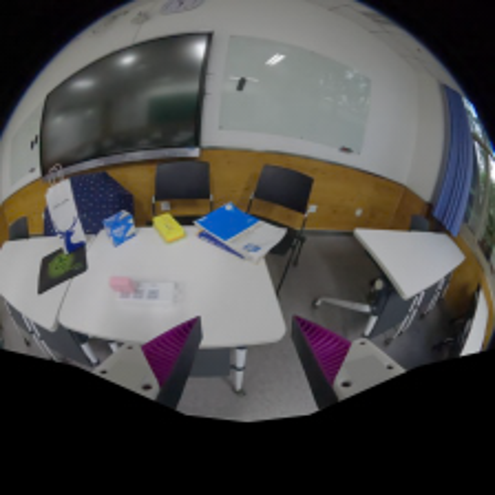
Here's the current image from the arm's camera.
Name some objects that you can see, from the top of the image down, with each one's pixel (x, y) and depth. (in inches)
- black chair: [175, 180]; 52.3 in
- black chair: [290, 188]; 56.5 in
- blue book: [226, 222]; 30.9 in
- blue and white package: [120, 228]; 24.1 in
- yellow box: [169, 228]; 27.1 in
- pink eraser: [120, 283]; 16.1 in

